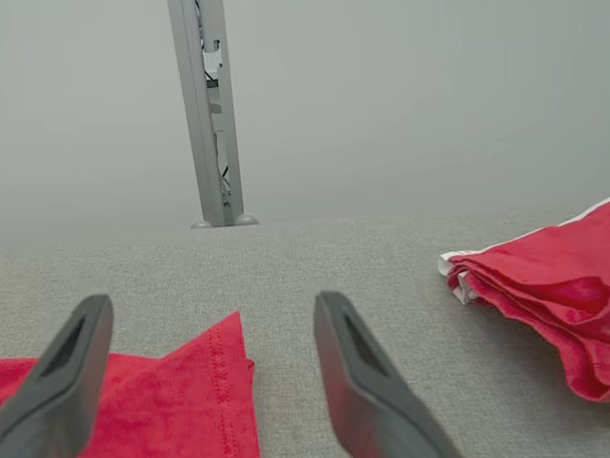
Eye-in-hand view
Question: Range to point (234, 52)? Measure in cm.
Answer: It's roughly 70.8 cm from the lens.

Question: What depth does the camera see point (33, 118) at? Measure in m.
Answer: The camera is 0.702 m from point (33, 118).

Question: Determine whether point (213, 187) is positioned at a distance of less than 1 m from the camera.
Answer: Yes

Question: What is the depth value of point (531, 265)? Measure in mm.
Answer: About 328 mm from the camera.

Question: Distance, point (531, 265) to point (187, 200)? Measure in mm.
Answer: Just about 568 mm.

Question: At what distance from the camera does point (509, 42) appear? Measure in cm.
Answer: Depth: 73.7 cm.

